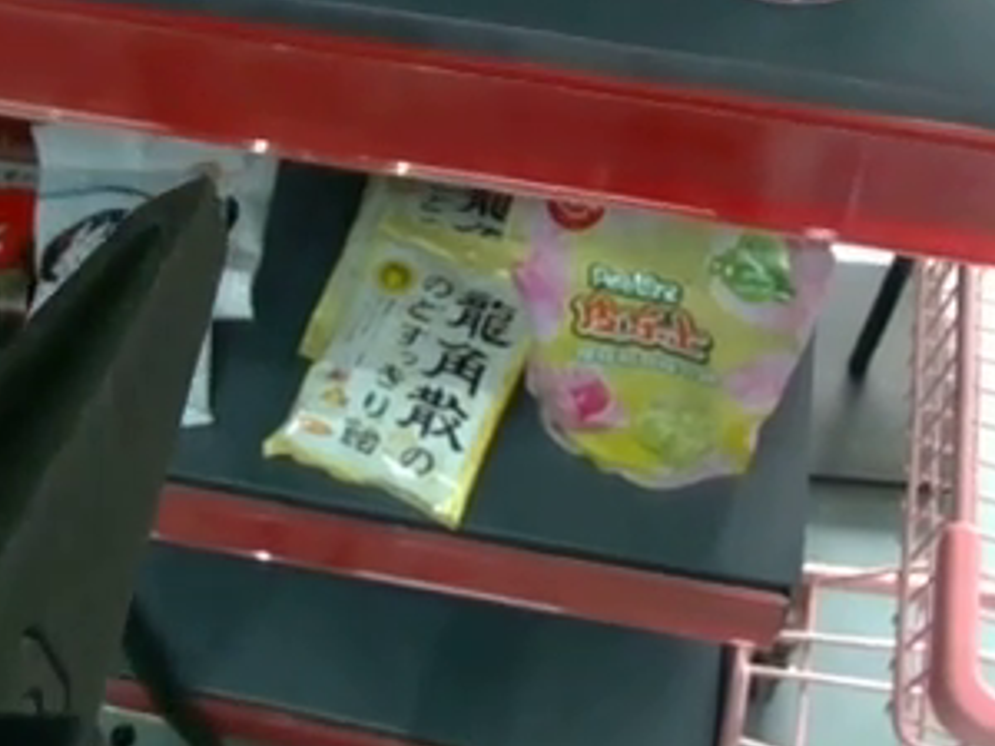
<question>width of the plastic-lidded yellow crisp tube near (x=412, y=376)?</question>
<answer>About 12.2 cm, judging by the image.</answer>
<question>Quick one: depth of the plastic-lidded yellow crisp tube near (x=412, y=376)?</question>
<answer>68.6 cm, roughly.</answer>
